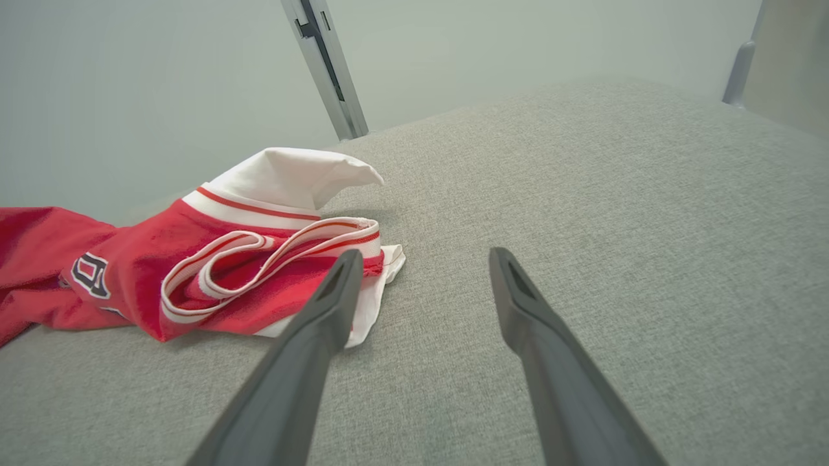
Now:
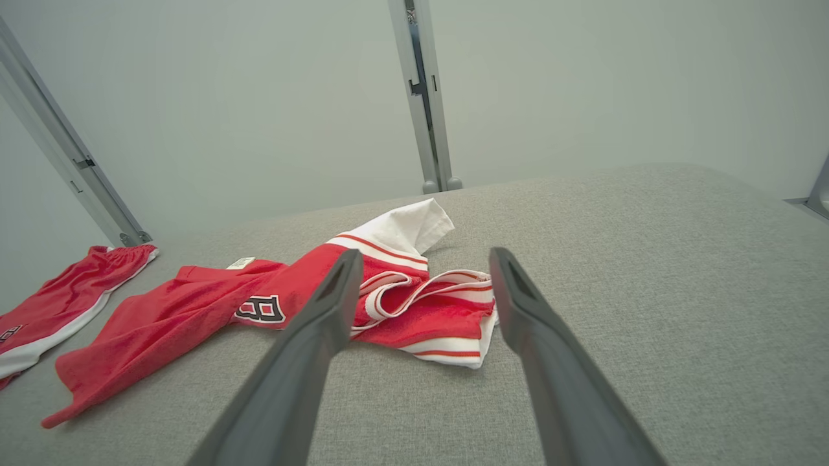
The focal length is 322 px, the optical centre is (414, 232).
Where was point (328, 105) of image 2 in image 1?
[205, 60]
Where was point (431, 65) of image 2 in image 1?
[319, 2]
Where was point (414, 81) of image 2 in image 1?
[302, 21]
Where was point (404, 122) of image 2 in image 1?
[301, 72]
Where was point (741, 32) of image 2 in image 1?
out of view
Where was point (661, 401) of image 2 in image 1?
[593, 336]
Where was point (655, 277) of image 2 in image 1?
[574, 189]
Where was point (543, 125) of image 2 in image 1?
[456, 59]
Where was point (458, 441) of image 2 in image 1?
[336, 445]
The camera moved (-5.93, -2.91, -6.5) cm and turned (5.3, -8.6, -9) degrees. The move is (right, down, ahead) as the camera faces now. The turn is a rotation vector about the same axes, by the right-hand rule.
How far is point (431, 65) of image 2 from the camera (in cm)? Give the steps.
Match in image 1: (319, 2)
Lens distortion: small
Corrected for the turn = (319, 2) rotated by (-5.3, 8.6, 9) degrees = (405, 42)
Disparity in x = 405 − 431 = -26 px
Pixels from centre = 405 − 414 = -9 px
Depth = (focal length × move right − pixels from centre × move ahead) ÷ disparity = (322 × (-5.93) − (-9) × (-6.5)) ÷ (-26) = (-1909.46 − 58.5) ÷ (-26) = -1967.96 ÷ (-26) = 75.7 cm
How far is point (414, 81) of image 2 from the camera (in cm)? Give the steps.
Match in image 1: (302, 21)
Lens distortion: small
Corrected for the turn = (302, 21) rotated by (-5.3, 8.6, 9) degrees = (387, 57)
Disparity in x = 387 − 414 = -27 px
Pixels from centre = 387 − 414 = -27 px
Depth = (focal length × move right − pixels from centre × move ahead) ÷ disparity = (322 × (-5.93) − (-27) × (-6.5)) ÷ (-27) = (-1909.46 − 175.5) ÷ (-27) = -2084.96 ÷ (-27) = 77.2 cm
